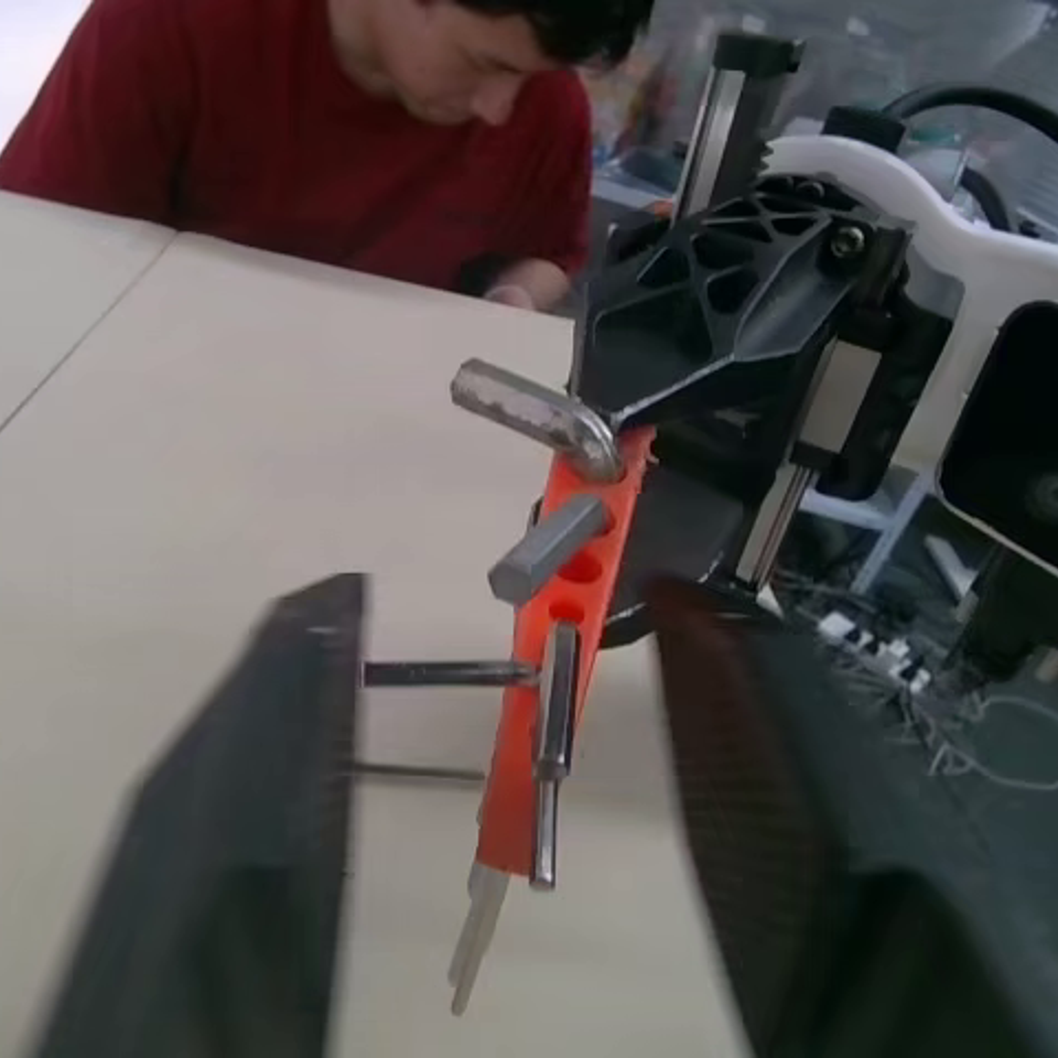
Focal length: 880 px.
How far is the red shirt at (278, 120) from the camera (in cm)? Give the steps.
Actual size ≈ 48.9 cm
Endpoints: (53, 69), (588, 191)
Size in pixels = √((588 - 53)² + (191 - 69)²) = 549 px
Depth = focal length × actual size / size in pixels = 880 × 48.9 / 549 = 78.4 cm
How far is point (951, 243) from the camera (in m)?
0.148
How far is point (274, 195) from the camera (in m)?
0.771
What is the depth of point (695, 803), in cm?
9.0
